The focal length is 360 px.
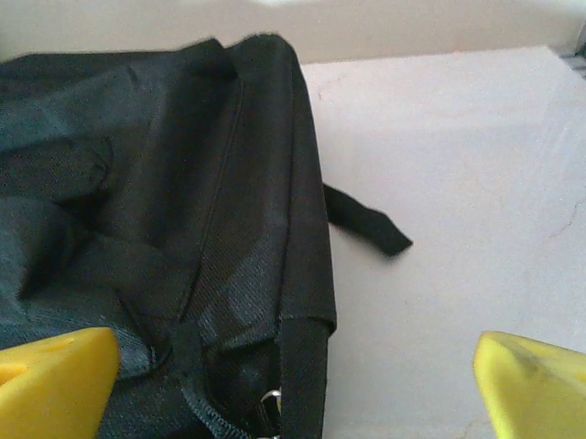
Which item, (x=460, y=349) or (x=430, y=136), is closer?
(x=460, y=349)

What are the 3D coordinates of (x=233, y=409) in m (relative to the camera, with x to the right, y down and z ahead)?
(-0.017, 0.055, 0.104)

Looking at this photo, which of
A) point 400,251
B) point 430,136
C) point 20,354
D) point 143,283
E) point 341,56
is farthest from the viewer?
point 341,56

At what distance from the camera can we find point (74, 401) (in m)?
0.078

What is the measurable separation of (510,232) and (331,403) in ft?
0.478

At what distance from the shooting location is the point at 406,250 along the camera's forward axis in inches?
8.30

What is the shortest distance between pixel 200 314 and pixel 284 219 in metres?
0.047

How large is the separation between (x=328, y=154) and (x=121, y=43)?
1.091ft

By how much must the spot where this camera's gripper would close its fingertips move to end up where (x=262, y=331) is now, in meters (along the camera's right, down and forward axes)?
(-0.011, 0.002, 0.020)

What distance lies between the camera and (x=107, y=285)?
123 millimetres

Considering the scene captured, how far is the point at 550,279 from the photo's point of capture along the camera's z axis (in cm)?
18.9

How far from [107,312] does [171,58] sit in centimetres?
13.2

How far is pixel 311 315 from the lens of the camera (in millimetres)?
115

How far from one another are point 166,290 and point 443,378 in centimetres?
12.5

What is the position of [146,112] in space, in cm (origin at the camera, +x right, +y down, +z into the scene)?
(-6.8, -5.0, 16.9)

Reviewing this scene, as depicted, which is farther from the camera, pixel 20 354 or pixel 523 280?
pixel 523 280

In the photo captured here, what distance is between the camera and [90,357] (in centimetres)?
8.4

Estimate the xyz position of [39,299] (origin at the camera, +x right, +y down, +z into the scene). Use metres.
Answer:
(-0.080, 0.025, 0.113)

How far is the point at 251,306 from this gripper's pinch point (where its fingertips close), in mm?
30

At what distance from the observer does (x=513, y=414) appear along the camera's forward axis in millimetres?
79

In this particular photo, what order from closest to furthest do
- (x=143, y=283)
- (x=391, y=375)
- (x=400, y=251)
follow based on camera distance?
(x=143, y=283)
(x=391, y=375)
(x=400, y=251)

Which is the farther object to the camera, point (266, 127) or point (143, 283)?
point (266, 127)

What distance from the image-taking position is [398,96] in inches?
13.32

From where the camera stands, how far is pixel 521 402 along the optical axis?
77mm

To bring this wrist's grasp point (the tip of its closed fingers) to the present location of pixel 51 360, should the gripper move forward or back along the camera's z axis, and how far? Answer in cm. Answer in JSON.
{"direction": "back", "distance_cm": 2.1}

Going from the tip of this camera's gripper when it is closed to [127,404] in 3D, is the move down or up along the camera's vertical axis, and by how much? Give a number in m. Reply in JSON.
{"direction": "down", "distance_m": 0.022}
